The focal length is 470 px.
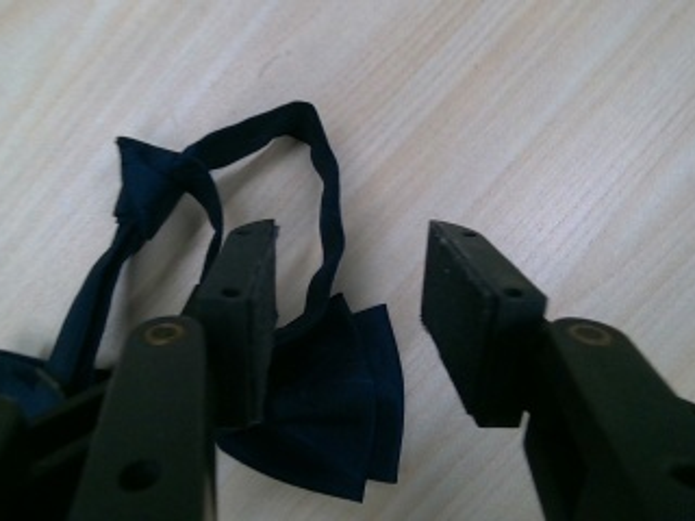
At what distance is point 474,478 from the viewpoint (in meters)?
0.14

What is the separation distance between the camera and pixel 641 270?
0.14 m

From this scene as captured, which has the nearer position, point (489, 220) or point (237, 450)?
point (237, 450)

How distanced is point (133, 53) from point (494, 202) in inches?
4.57

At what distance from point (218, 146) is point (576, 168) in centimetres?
10.6

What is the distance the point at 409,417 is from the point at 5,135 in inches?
5.69

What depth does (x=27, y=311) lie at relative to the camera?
0.13 metres

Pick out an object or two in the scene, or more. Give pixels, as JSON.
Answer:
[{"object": "dark navy bow tie", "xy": [318, 400]}]

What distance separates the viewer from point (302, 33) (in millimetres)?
141

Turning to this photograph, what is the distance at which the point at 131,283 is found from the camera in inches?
5.24

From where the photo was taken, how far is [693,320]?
0.474 ft

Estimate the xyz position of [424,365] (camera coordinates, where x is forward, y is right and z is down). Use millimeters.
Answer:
(138, 22, 30)

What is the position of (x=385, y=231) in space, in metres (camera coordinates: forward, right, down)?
(0.139, 0.011, -0.009)

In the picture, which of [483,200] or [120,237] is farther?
[483,200]

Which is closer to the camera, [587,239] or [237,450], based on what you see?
[237,450]

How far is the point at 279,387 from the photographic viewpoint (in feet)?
0.41

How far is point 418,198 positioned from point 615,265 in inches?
2.44

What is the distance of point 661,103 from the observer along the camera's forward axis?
14.7 cm
